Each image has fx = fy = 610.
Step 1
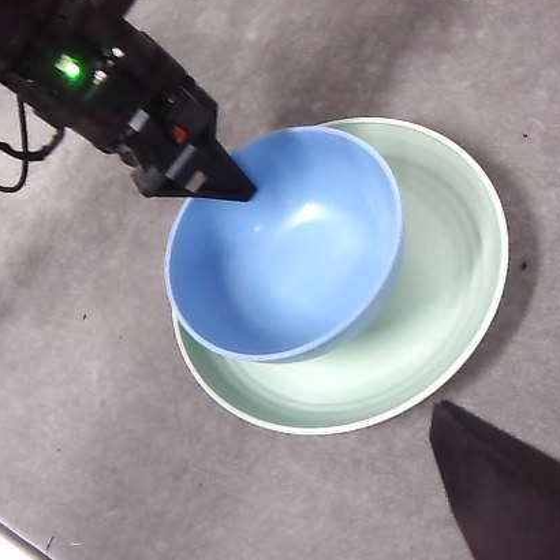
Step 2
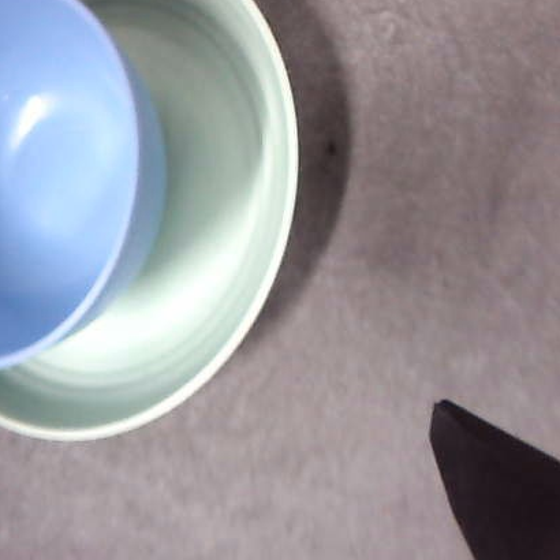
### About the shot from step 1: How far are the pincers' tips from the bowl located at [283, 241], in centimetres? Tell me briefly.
About 28cm.

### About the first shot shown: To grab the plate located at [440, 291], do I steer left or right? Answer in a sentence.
The answer is right.

